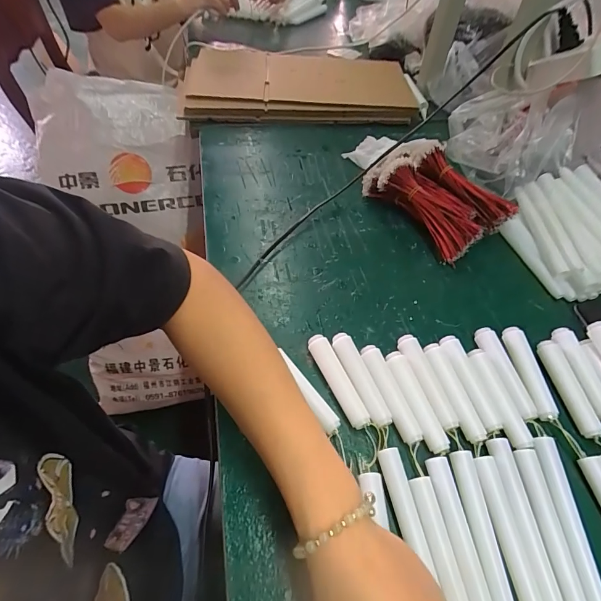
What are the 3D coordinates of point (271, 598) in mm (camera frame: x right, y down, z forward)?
(-19, 194, 238)

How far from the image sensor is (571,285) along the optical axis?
39.4 cm

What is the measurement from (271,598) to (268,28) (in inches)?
40.66

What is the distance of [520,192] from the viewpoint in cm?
45.9

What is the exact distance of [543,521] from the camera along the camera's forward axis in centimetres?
26.9

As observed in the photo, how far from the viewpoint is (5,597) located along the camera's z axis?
0.649ft

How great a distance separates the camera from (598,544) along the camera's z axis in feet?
0.877

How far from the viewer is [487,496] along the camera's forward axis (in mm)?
277

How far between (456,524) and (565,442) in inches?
4.74

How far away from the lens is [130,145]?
81.5 centimetres

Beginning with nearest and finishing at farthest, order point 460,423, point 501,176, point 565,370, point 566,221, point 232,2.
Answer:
1. point 460,423
2. point 565,370
3. point 566,221
4. point 501,176
5. point 232,2

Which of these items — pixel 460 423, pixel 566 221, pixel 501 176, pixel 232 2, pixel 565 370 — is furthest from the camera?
pixel 232 2

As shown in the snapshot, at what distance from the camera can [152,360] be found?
0.997 metres

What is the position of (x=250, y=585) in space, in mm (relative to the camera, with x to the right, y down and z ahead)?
(-33, 188, 242)

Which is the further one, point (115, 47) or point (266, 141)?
point (115, 47)

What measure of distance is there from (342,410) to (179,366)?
79.1 cm

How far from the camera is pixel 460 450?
11.33 inches

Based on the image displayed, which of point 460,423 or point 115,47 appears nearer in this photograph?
point 460,423

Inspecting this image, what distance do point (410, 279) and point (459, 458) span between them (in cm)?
19.7

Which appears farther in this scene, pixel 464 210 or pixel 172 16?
pixel 172 16

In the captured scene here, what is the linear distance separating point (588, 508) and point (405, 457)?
0.140 m

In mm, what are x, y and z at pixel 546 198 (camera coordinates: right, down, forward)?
(291, -121, 434)

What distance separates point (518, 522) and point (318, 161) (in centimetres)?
49.0
